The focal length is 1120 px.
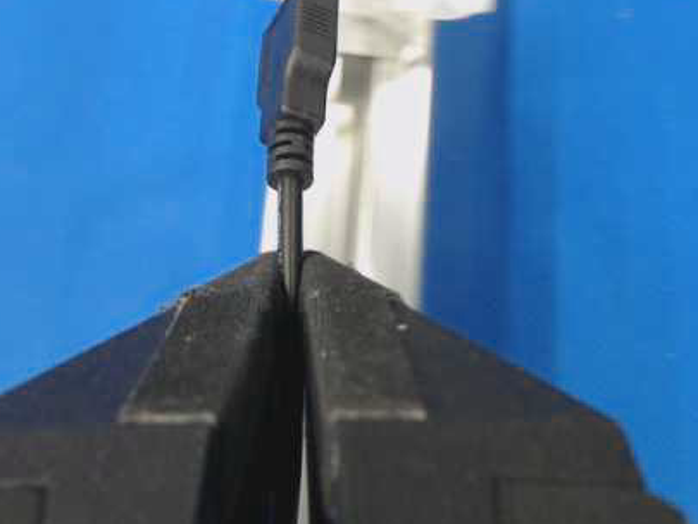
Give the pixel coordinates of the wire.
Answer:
(299, 74)

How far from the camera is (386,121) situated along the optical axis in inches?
8.49

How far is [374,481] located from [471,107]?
6.85 inches

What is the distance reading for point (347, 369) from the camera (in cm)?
9.8

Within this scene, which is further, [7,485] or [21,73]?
[21,73]

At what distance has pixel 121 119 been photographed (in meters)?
0.240

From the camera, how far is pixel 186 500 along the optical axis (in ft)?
0.241

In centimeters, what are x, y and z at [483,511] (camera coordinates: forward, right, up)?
(8.0, 0.9, -1.8)

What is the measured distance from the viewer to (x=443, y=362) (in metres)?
0.103

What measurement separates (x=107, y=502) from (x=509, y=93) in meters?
0.189

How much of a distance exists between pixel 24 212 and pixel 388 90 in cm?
7.9

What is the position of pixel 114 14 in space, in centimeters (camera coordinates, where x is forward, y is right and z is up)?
(25.1, -5.3, 5.6)

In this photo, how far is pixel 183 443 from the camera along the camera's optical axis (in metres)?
0.079

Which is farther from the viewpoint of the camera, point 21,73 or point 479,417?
point 21,73

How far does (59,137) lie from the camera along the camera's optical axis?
0.238 m

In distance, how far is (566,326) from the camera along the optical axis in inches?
9.02

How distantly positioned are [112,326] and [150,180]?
0.033 meters

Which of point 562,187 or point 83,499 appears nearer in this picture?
point 83,499
